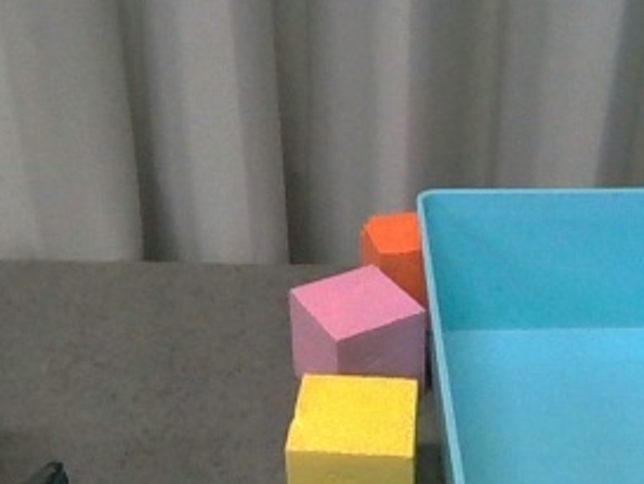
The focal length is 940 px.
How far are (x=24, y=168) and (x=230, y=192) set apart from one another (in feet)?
0.491

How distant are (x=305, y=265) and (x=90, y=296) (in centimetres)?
15.7

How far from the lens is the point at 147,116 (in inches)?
27.43

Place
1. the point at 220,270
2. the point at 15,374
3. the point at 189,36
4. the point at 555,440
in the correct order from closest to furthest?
the point at 555,440 → the point at 15,374 → the point at 189,36 → the point at 220,270

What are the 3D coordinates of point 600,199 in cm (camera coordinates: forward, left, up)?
(58.2, -17.4, 2.6)

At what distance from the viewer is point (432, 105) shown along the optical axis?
2.245 ft

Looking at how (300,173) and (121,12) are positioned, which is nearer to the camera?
(121,12)

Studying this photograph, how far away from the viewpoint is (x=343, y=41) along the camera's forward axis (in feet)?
2.214

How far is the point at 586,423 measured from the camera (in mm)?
530

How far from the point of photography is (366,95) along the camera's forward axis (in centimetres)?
68.5

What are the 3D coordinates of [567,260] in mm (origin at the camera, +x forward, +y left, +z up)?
(599, -158, -12)

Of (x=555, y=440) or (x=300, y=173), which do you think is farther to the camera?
(x=300, y=173)

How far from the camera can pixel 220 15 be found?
2.060 feet

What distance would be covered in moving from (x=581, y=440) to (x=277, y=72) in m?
0.329

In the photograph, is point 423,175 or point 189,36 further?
point 423,175

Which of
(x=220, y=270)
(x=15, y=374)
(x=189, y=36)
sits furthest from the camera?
(x=220, y=270)

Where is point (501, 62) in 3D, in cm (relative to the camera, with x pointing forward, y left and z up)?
(69.2, -13.2, 13.1)

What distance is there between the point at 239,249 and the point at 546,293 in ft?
0.776

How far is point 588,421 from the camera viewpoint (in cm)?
53.2

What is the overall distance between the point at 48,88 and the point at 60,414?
0.231m

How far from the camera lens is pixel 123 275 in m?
0.705

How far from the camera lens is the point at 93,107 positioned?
67.1 centimetres

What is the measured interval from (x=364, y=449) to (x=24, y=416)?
9.26 inches
